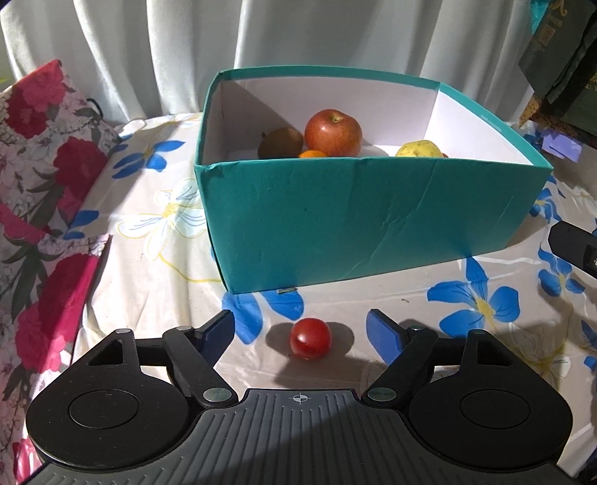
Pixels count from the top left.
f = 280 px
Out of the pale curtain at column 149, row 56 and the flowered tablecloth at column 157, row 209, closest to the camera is the flowered tablecloth.
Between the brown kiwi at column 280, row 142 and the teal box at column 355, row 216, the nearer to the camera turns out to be the teal box.
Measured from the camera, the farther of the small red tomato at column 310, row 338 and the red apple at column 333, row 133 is the red apple.
